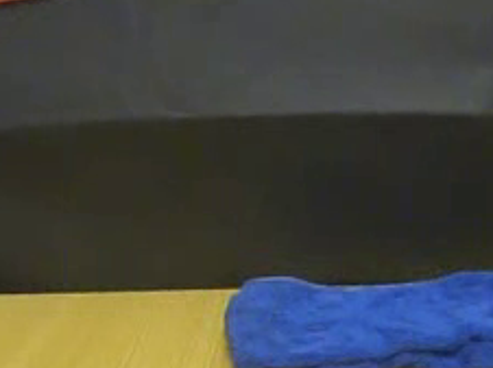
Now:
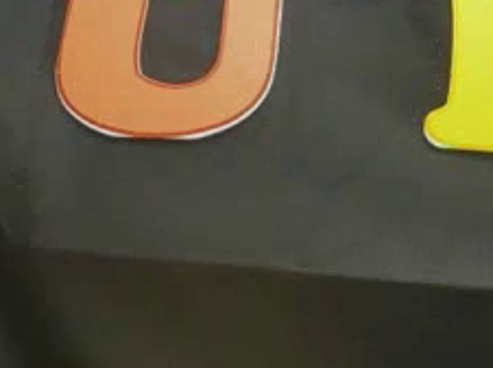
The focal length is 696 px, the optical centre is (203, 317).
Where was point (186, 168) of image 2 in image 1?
[41, 27]
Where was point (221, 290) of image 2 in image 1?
[93, 155]
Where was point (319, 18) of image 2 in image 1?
out of view
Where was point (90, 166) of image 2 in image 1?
out of view
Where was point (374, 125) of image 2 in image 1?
out of view
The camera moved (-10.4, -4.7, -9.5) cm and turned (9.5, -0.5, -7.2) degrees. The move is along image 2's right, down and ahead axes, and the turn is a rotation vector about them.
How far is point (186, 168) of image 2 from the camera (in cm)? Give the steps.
Same point in image 1: (41, 27)
Lens distortion: too large to triangulate
Depth ~ 78.8 cm
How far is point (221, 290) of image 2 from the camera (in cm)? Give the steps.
Same point in image 1: (93, 155)
Lens distortion: too large to triangulate
Depth ~ 77.1 cm
